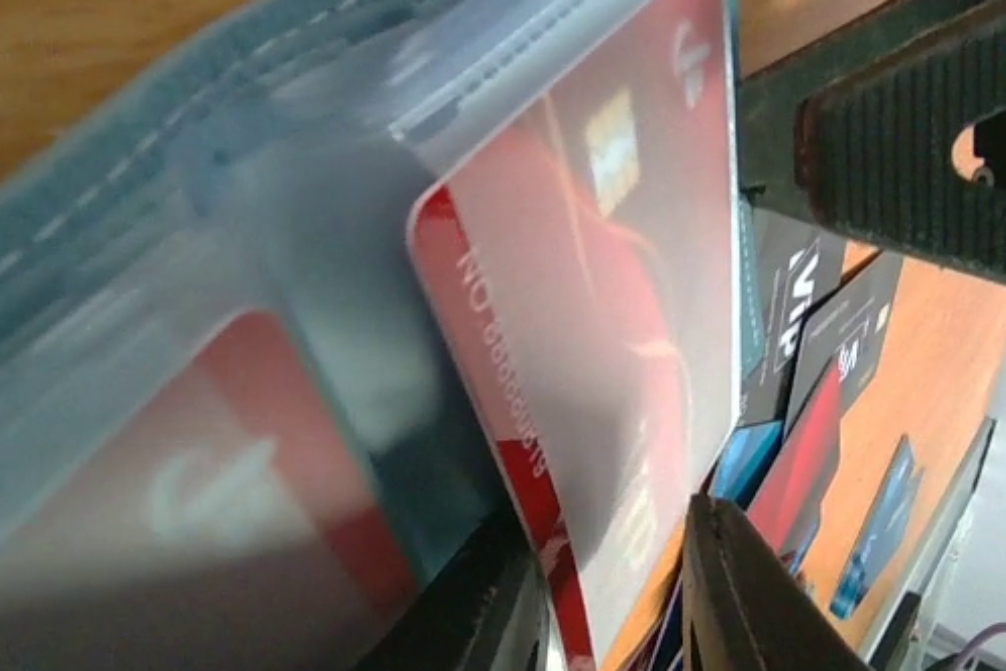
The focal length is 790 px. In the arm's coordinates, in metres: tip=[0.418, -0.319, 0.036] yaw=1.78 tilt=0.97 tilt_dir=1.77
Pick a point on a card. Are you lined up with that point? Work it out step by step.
Card: at (211, 566)
Spot straight below the gripper: (594, 527)
Error right in the image ≈ -0.041 m
Error up in the image ≈ 0.025 m, after correcting for the viewing angle (in raw pixels, the point is below the landing spot)
Image right, in the arm's axes = (cos(yaw), sin(yaw)) = (cos(1.78), sin(1.78)) = (-0.208, 0.978)
Image up, in the arm's axes = (-sin(yaw), cos(yaw)) = (-0.978, -0.208)
Move = error right × image right + error up × image up = -0.041 × (-0.208, 0.978) + 0.025 × (-0.978, -0.208) = (-0.016, -0.045) m
Target = tip + move = (0.418, -0.319) + (-0.016, -0.045) = (0.402, -0.364) m
Distance to move = √((-0.016)² + (-0.045)²) = 0.048 m
Lined up (within 0.02 m)? 0.048 ≥ 0.02, so no
